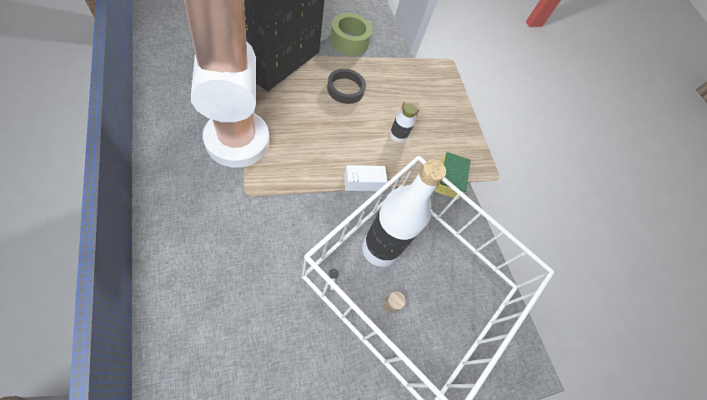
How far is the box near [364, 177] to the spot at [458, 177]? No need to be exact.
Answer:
That's roughly 8 inches.
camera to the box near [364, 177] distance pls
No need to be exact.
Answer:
Somewhere near 29 inches.
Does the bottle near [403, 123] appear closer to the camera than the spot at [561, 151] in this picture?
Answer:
yes
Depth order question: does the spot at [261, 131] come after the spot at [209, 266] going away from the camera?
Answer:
yes
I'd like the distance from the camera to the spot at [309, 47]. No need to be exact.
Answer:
It's roughly 35 inches from the lens.
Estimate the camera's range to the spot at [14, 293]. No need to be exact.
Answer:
Approximately 52 inches.
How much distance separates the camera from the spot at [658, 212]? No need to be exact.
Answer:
The camera is 81 inches from the spot at [658, 212].
